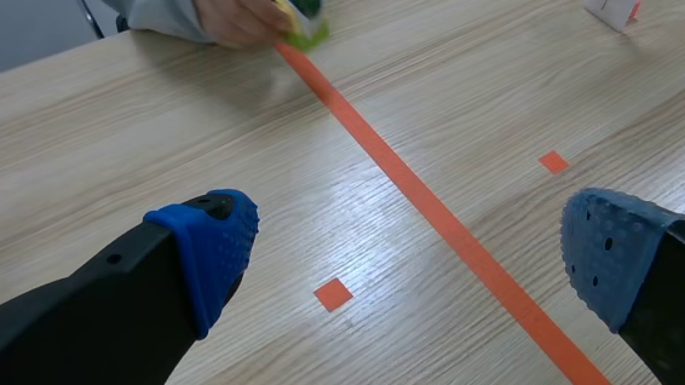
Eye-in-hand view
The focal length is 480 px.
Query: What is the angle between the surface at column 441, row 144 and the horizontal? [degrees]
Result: 0 deg
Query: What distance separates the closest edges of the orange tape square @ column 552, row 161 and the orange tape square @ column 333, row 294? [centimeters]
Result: 19.9 centimeters
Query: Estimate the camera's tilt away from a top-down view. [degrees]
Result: 37 deg
